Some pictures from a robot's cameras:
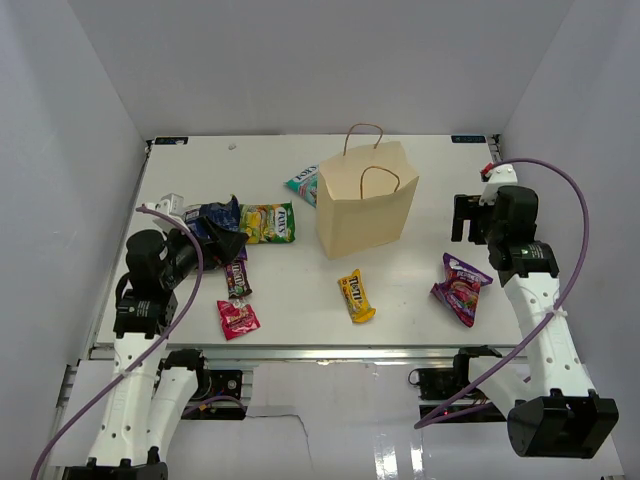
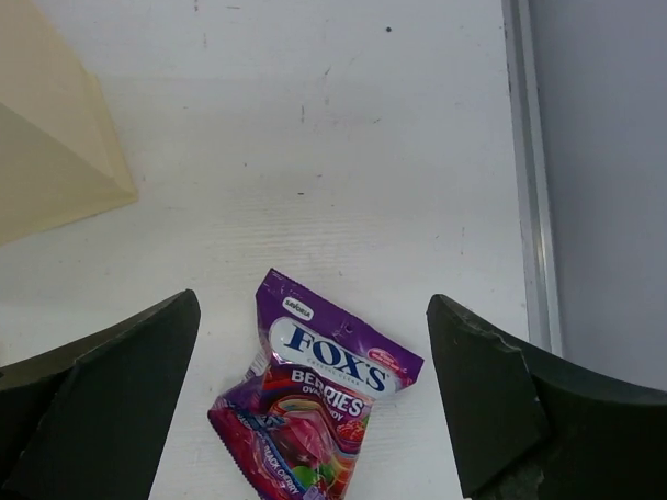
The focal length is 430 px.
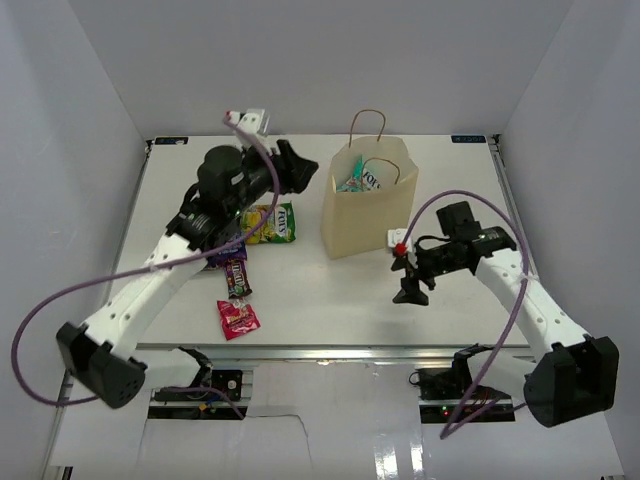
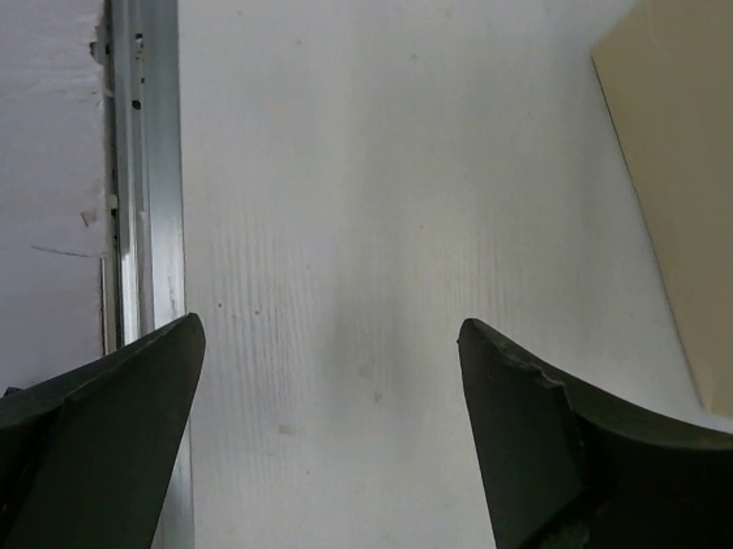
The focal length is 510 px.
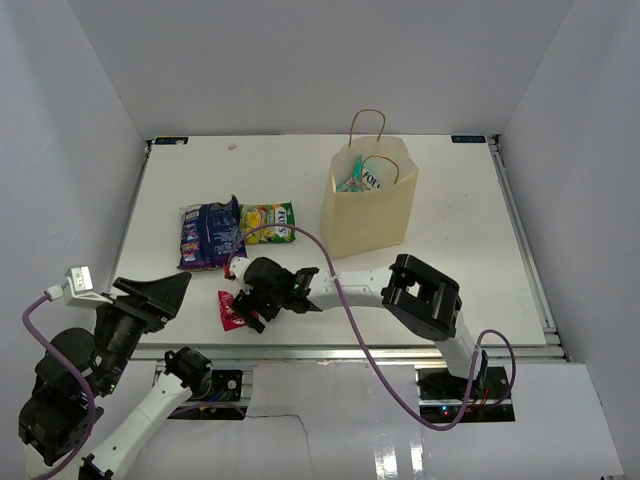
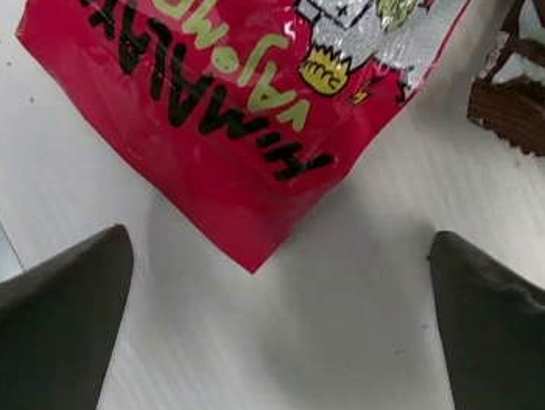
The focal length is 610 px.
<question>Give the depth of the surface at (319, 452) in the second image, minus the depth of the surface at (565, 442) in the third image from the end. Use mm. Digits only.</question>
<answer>217</answer>
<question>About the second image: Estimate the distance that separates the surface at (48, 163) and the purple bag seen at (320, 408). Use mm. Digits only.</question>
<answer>222</answer>
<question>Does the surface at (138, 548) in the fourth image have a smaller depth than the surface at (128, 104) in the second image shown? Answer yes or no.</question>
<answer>Yes.</answer>
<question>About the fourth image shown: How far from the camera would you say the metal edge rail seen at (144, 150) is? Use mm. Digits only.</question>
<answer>287</answer>
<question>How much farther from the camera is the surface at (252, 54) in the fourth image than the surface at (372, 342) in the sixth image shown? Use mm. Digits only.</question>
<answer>127</answer>
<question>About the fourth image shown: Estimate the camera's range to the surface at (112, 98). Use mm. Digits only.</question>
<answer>287</answer>
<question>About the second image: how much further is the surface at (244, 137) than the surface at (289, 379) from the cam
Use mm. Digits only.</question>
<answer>71</answer>
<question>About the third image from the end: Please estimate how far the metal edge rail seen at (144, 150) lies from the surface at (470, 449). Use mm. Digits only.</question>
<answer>248</answer>
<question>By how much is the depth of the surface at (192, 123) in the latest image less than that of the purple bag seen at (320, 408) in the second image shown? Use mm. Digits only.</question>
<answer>149</answer>
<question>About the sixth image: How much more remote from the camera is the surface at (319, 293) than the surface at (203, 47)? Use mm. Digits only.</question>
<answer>24</answer>
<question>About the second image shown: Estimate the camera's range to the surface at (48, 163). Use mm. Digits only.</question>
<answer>229</answer>
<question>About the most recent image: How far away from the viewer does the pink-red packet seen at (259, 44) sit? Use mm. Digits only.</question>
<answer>130</answer>
